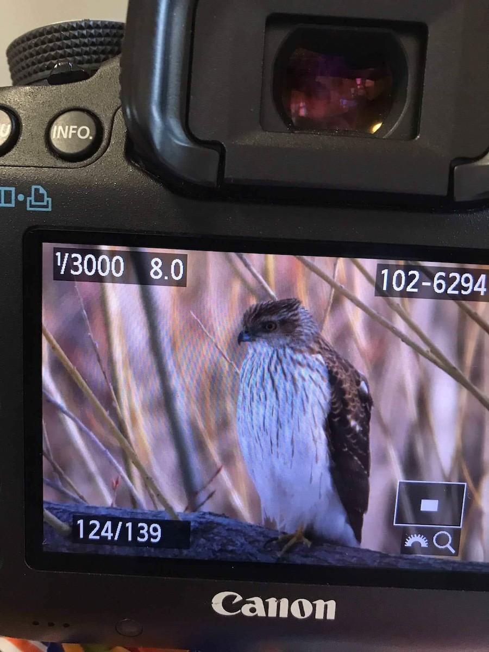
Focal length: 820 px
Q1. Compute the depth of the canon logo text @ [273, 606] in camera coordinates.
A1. 0.13 m

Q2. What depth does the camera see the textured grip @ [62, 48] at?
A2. 0.13 m

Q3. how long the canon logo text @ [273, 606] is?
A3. 0.02 m

